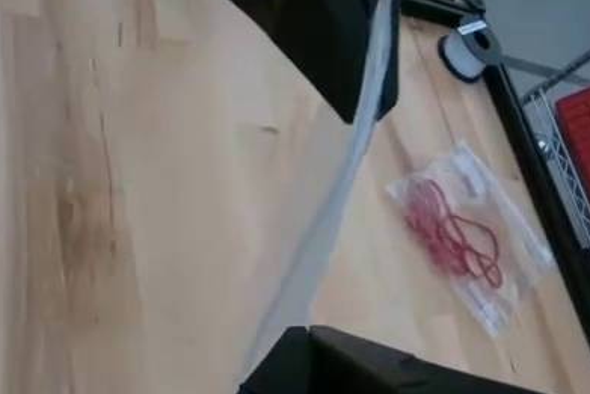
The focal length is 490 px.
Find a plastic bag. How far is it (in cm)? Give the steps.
Pixel: (486, 249)
Edges: (425, 170), (523, 297)
Apparent size = √((523 - 425)² + (297 - 170)²) = 160 px
Real size ≈ 15.6 cm
Depth = focal length × real size / apparent size = 490 × 15.6 / 160 = 47.8 cm
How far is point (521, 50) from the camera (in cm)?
228.3
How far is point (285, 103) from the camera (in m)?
0.42
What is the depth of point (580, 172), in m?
1.29
